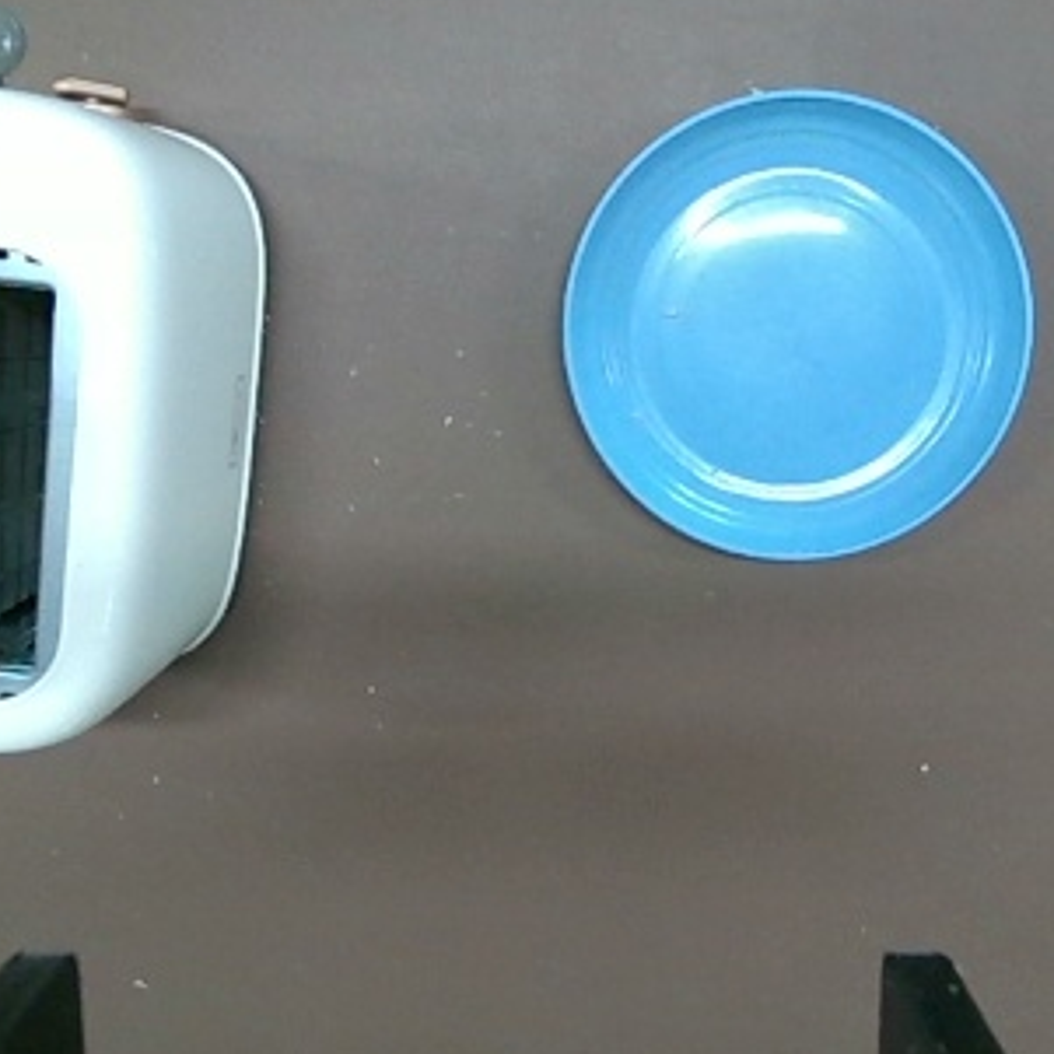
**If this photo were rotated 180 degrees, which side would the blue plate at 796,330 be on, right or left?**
Left.

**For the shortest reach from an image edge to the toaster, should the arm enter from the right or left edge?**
Left.

